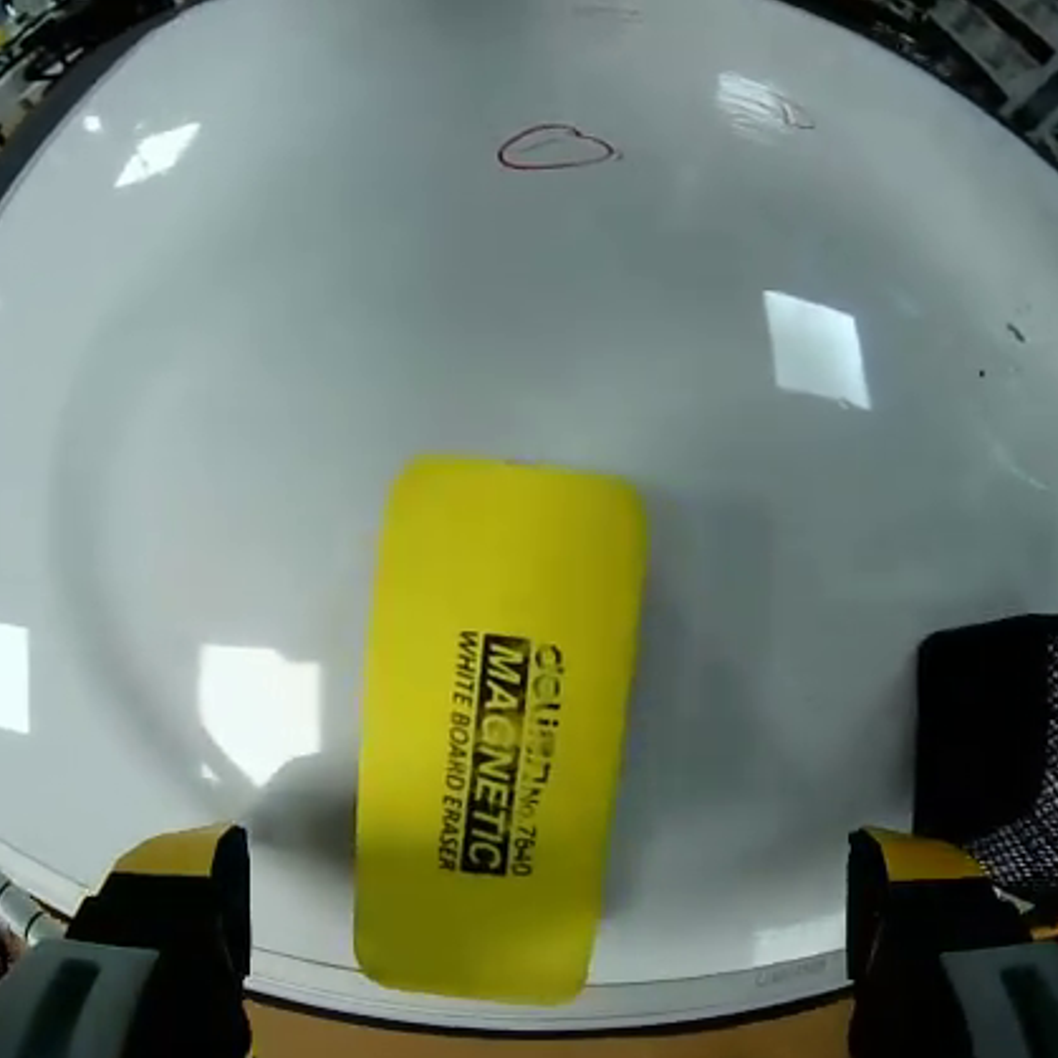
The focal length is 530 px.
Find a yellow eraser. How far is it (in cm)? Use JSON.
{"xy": [511, 564], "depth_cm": 9.5}
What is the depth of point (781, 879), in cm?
12.3
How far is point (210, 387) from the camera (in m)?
0.118
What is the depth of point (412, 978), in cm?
8.9
